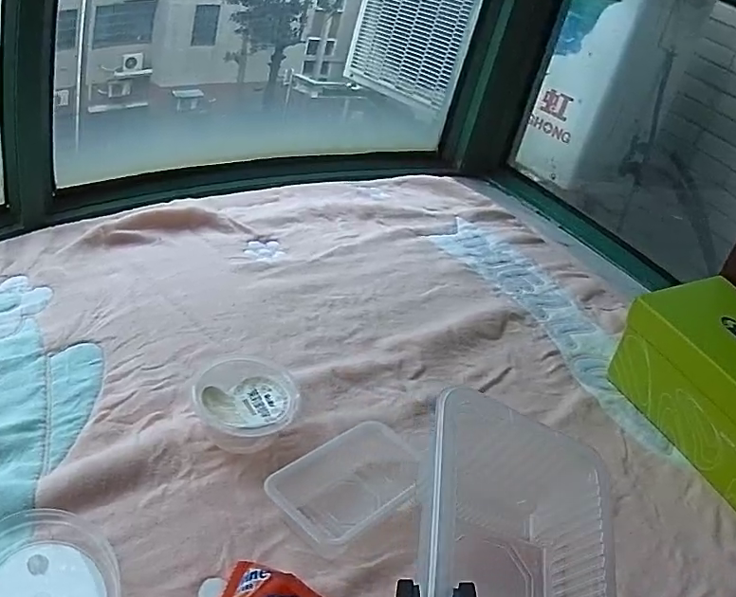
Operator: i need the depth for the point at <666, 174>
Robot: The point at <666, 174> is at a depth of 1.099 m.
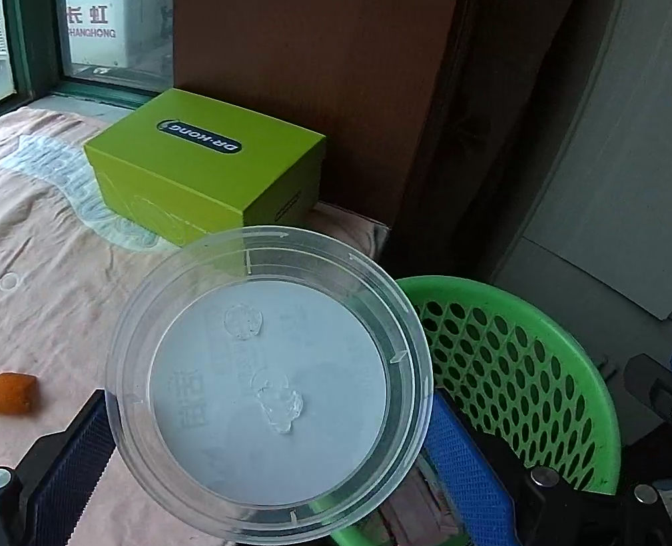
Operator: i need the depth for the point at <481, 422>
Robot: The point at <481, 422> is at a depth of 0.424 m.
